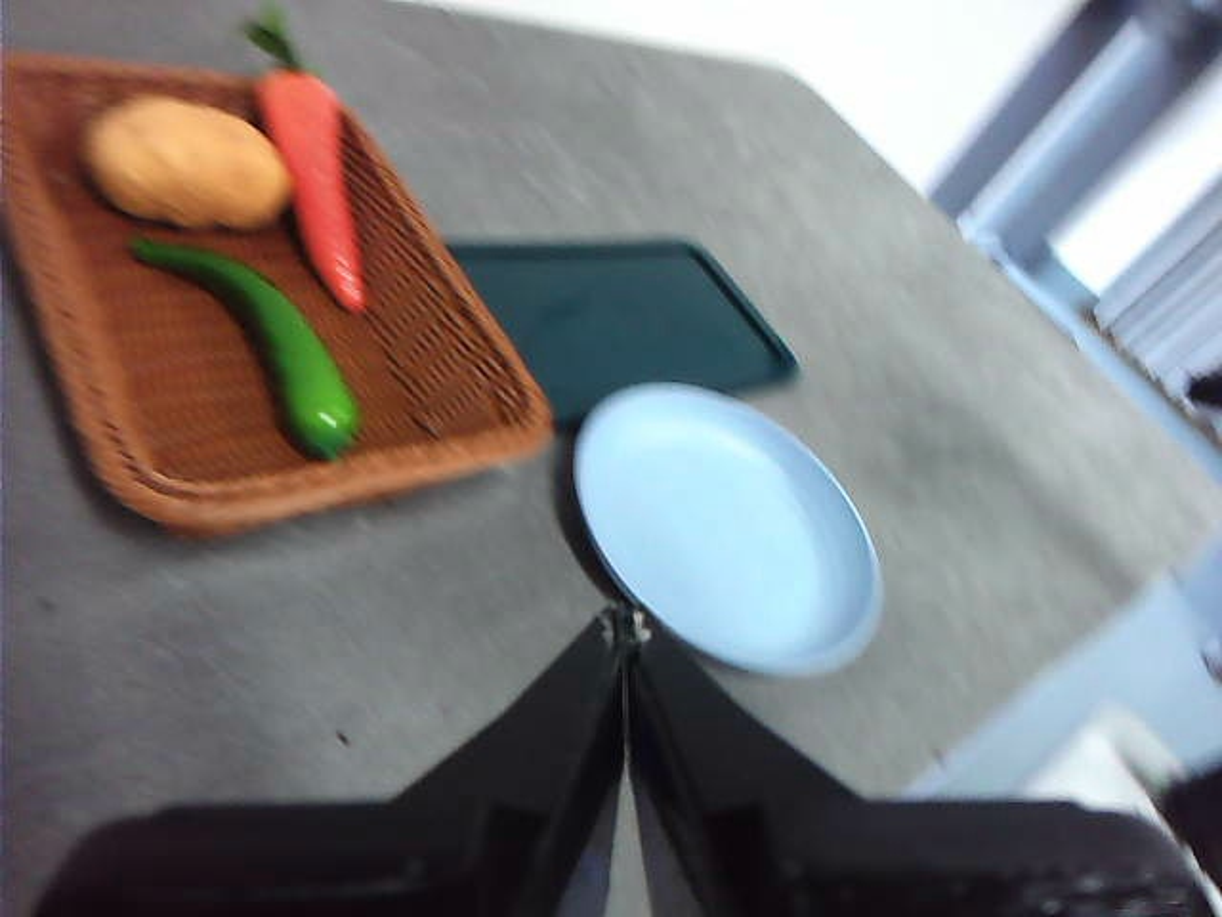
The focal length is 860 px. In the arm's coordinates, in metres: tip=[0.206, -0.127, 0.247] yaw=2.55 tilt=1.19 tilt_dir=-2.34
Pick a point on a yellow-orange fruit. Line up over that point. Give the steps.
Yellow-orange fruit: at (184, 161)
Where the gripper would land: below the picture
Gap right in the picture ~ -0.164 m
Gap up in the picture ~ 0.334 m
Picture right, in the arm's axes = (cos(yaw), sin(yaw)) = (cos(2.55), sin(2.55)) = (-0.830, 0.558)
Picture up, in the arm's axes = (-sin(yaw), cos(yaw)) = (-0.558, -0.830)
Move = gap right * picture right + gap up * picture up = -0.164 * (-0.830, 0.558) + 0.334 * (-0.558, -0.830) = (-0.050, -0.369) m
New position = tip + move = (0.206, -0.127) + (-0.050, -0.369) = (0.156, -0.496) m
Distance to move = sqrt((-0.050)**2 + (-0.369)**2) = 0.372 m
Lined up already (within 0.02 m)? 0.372 >= 0.02, so no
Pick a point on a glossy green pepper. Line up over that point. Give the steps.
Glossy green pepper: at (270, 342)
Where the gripper would land: below the picture
Gap right in the picture ~ -0.099 m
Gap up in the picture ~ 0.259 m
Picture right, in the arm's axes = (cos(yaw), sin(yaw)) = (cos(2.55), sin(2.55)) = (-0.830, 0.558)
Picture up, in the arm's axes = (-sin(yaw), cos(yaw)) = (-0.558, -0.830)
Move = gap right * picture right + gap up * picture up = -0.099 * (-0.830, 0.558) + 0.259 * (-0.558, -0.830) = (-0.062, -0.270) m
New position = tip + move = (0.206, -0.127) + (-0.062, -0.270) = (0.144, -0.397) m
Distance to move = sqrt((-0.062)**2 + (-0.270)**2) = 0.277 m
Lined up already (within 0.02 m)? 0.277 >= 0.02, so no
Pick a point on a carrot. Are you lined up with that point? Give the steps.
Carrot: at (316, 176)
Where the gripper would land: below the picture
Gap right in the picture ~ -0.109 m
Gap up in the picture ~ 0.372 m
Picture right, in the arm's axes = (cos(yaw), sin(yaw)) = (cos(2.55), sin(2.55)) = (-0.830, 0.558)
Picture up, in the arm's axes = (-sin(yaw), cos(yaw)) = (-0.558, -0.830)
Move = gap right * picture right + gap up * picture up = -0.109 * (-0.830, 0.558) + 0.372 * (-0.558, -0.830) = (-0.117, -0.370) m
New position = tip + move = (0.206, -0.127) + (-0.117, -0.370) = (0.089, -0.497) m
Distance to move = sqrt((-0.117)**2 + (-0.370)**2) = 0.388 m
Lined up (within 0.02 m)? 0.388 >= 0.02, so no
